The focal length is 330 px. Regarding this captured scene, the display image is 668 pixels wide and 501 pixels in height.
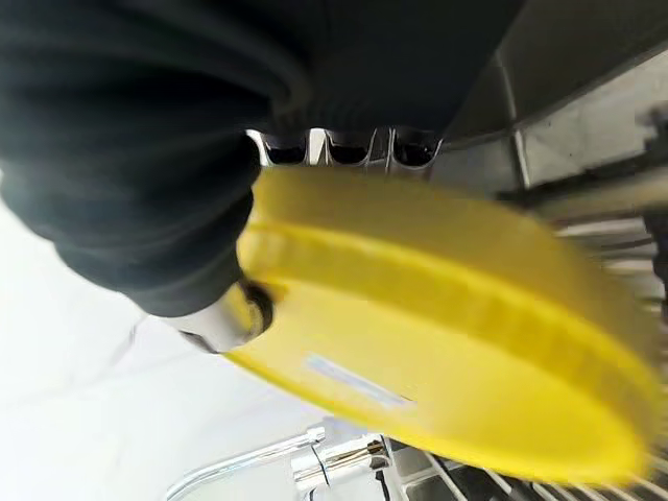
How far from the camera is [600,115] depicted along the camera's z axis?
7.07 inches

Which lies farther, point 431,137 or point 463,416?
point 463,416

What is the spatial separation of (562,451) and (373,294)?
0.356ft

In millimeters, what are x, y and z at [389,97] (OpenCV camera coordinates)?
(16, -39, 75)

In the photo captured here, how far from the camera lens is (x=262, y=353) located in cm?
17.9

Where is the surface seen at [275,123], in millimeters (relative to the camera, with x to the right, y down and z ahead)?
(-10, -33, 75)

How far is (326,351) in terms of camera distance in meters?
0.141

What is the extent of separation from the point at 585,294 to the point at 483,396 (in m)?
0.047

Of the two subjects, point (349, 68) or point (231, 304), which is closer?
point (349, 68)

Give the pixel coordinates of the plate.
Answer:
[448, 344]

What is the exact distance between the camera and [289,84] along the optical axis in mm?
61

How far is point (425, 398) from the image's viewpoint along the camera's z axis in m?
0.141

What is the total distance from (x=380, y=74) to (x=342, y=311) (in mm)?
66

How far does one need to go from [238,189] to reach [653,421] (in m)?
0.137

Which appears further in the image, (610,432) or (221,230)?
(610,432)

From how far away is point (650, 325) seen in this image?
10.5 cm

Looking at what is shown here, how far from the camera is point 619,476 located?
0.119 meters

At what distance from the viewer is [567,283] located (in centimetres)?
9.4
